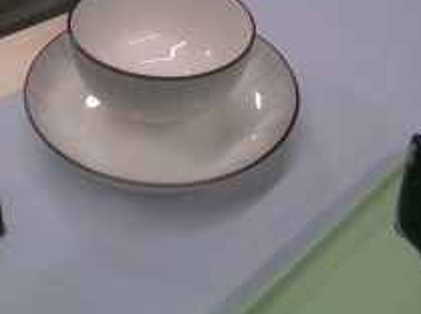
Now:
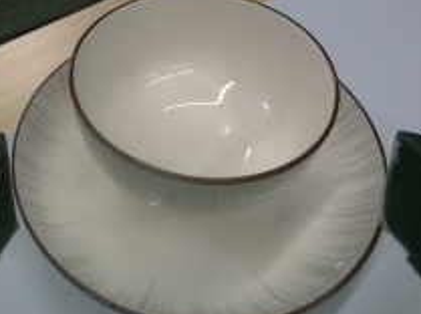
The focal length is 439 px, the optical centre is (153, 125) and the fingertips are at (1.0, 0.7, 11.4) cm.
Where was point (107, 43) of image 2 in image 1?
[95, 13]
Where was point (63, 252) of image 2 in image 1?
[65, 150]
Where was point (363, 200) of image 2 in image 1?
[282, 116]
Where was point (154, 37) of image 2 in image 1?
[129, 10]
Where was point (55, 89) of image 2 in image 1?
[54, 50]
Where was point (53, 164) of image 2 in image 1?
[55, 103]
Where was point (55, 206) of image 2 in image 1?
[58, 127]
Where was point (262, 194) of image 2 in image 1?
[206, 101]
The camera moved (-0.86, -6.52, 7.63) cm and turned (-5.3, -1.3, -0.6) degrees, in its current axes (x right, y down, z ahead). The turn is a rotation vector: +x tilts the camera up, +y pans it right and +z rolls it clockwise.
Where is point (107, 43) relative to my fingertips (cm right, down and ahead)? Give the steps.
In image 1: (95, 13)
Lens distortion: small
Without the rotation = (95, 13) rotated by (5.3, 1.3, 0.6) degrees = (105, -32)
Disparity in y = -32 − 43 = -75 px
Pixels from centre = -32 − 125 = -157 px
Depth = (focal length × move down − pixels from centre × move ahead) / disparity = (439 × (-6.52) − (-157) × 7.63) / (-75) = (-2862.28 − (-1197.91)) / (-75) = -1664.37 / (-75) = 22.2 cm
Right of the camera = (x − centre x) × depth / focal length = (107 − 153) × 22.2 / 439 = -2.3 cm
Down from the camera = (y − centre y) × depth / focal length = (43 − 125) × 22.2 / 439 = -4.1 cm
Offset = (right, down, depth) − fingertips = (-2.3, -4.1, 22.2) − (1.0, 0.7, 11.4) = (-3.3, -4.8, 10.8) cm
Would the fingertips close on that exact spot? no
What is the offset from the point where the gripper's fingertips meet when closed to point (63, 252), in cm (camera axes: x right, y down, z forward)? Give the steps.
In image 1: (65, 150)
Lens distortion: small
Without the rotation = (65, 150) rotated by (5.3, 1.3, 0.6) degrees = (75, 108)
Disparity in y = 108 − 252 = -144 px
Pixels from centre = 108 − 125 = -17 px
Depth = (focal length × move down − pixels from centre × move ahead) / disparity = (439 × (-6.52) − (-17) × 7.63) / (-144) = (-2862.28 − (-129.71)) / (-144) = -2732.57 / (-144) = 19.0 cm
Right of the camera = (x − centre x) × depth / focal length = (63 − 153) × 19.0 / 439 = -3.9 cm
Down from the camera = (y − centre y) × depth / focal length = (252 − 125) × 19.0 / 439 = 5.5 cm
Offset = (right, down, depth) − fingertips = (-3.9, 5.5, 19.0) − (1.0, 0.7, 11.4) = (-4.9, 4.8, 7.6) cm
Would the fingertips close on that exact spot? no
